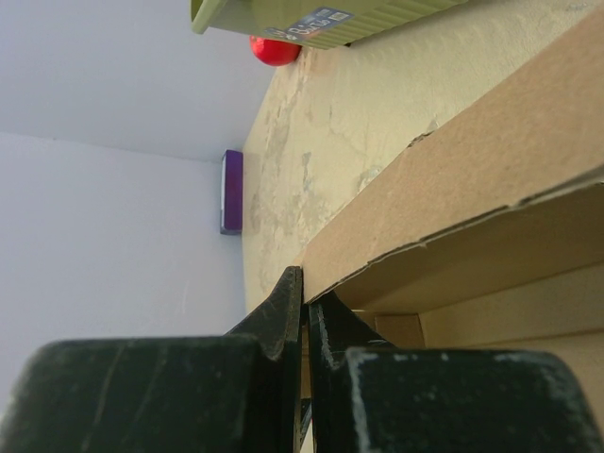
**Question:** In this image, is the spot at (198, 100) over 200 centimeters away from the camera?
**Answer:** No

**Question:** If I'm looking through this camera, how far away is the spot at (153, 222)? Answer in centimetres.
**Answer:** ~79.1 centimeters

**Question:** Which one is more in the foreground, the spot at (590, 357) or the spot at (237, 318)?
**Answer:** The spot at (590, 357)

